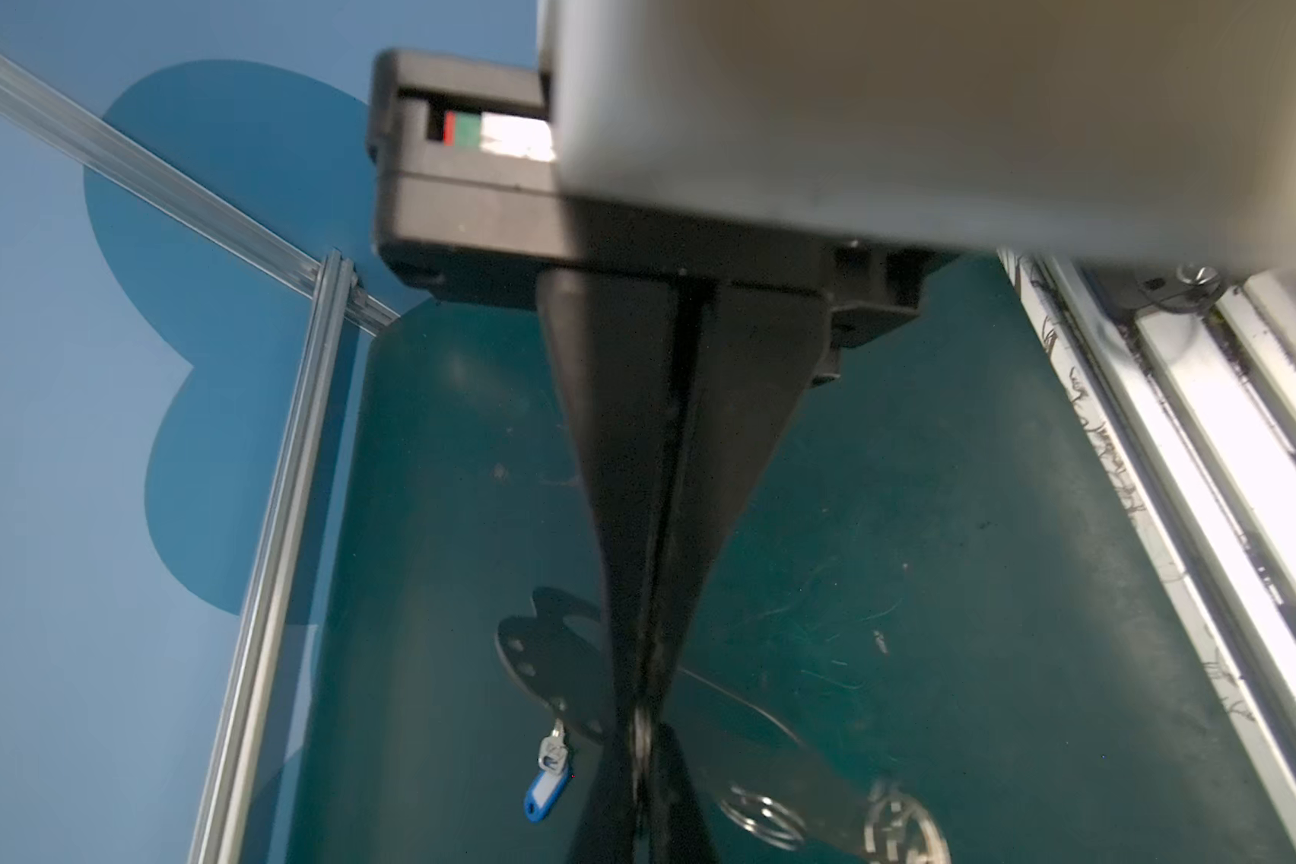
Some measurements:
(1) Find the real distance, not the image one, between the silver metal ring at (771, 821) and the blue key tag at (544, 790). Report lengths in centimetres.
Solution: Approx. 16.3 cm.
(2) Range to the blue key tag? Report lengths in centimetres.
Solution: Approx. 36.2 cm.
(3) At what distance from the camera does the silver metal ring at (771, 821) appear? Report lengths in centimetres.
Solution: Approx. 28.6 cm.
